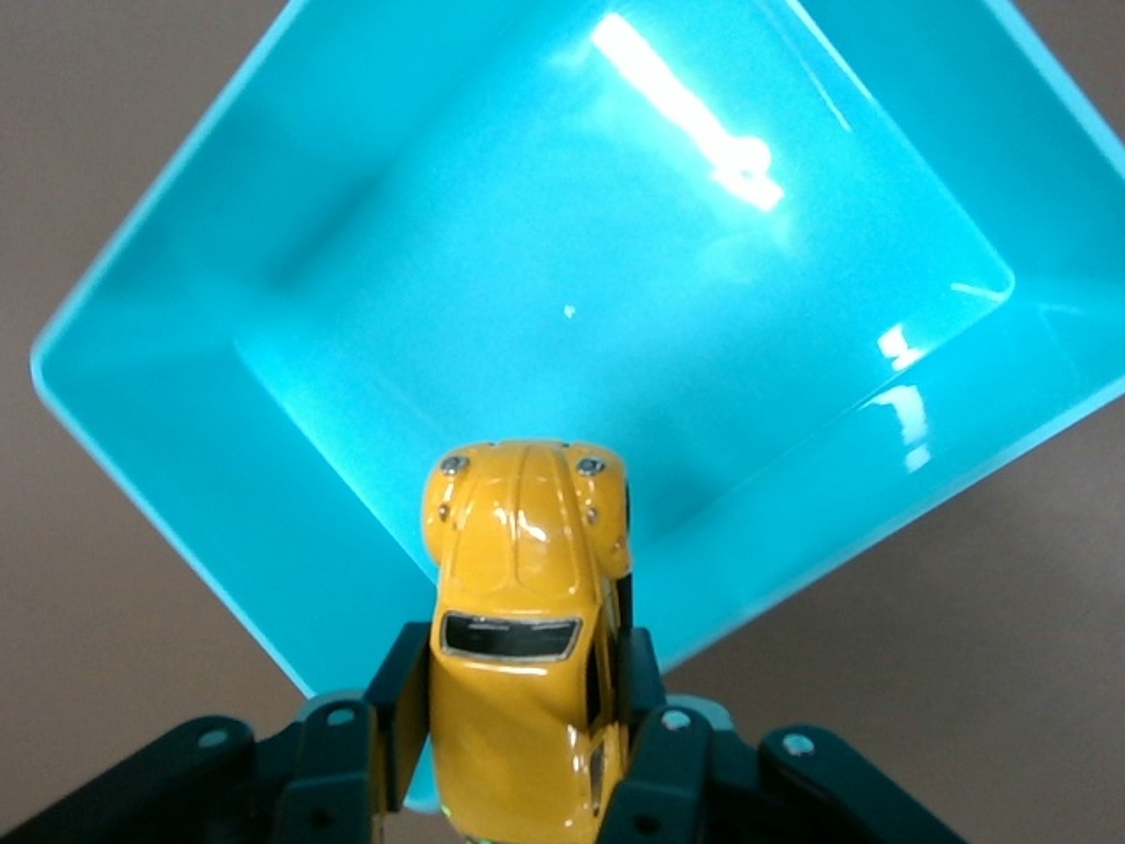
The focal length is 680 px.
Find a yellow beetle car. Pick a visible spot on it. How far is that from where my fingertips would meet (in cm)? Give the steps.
Where the fingertips would meet: pixel (525, 687), depth ≈ 16.4 cm
Yellow beetle car: pixel (524, 519), depth ≈ 14.7 cm
Forward = object depth - fingertip depth = 14.7 - 16.4 = -1.7 cm
Right of the fingertips ≈ 0.1 cm
Down from the fingertips ≈ -4.3 cm
Distance = √(forward² + right² + down²) = √((-1.7)² + 0.1² + (-4.3)²) = 4.6 cm
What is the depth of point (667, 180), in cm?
29.0
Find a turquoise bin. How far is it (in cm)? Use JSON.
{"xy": [786, 250], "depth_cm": 28.6}
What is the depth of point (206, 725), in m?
0.11
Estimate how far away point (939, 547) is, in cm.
30.2
